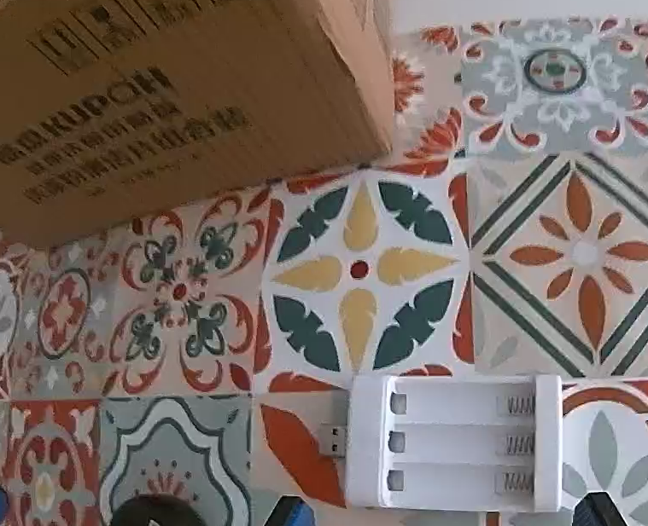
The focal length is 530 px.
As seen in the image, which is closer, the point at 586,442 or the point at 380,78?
the point at 586,442

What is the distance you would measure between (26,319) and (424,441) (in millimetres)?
259

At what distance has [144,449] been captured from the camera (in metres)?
0.224

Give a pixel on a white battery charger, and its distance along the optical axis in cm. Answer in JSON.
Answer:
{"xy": [452, 444], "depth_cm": 17.0}

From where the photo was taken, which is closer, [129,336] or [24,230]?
[129,336]

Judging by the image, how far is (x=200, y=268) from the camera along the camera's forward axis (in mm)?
250

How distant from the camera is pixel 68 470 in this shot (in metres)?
0.239

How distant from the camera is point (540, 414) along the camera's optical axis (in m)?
0.154

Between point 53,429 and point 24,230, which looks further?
point 24,230

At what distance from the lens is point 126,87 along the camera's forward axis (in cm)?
17.9

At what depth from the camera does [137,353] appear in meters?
0.245

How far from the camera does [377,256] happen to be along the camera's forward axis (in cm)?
21.6

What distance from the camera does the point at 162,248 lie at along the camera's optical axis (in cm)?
26.6

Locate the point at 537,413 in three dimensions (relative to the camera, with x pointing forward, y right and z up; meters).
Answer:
(0.154, 0.068, -0.048)

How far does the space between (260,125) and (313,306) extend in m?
0.077

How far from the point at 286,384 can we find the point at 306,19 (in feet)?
0.450

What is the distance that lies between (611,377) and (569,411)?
0.020 m

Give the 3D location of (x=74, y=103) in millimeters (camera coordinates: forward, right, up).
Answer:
(183, -99, 65)
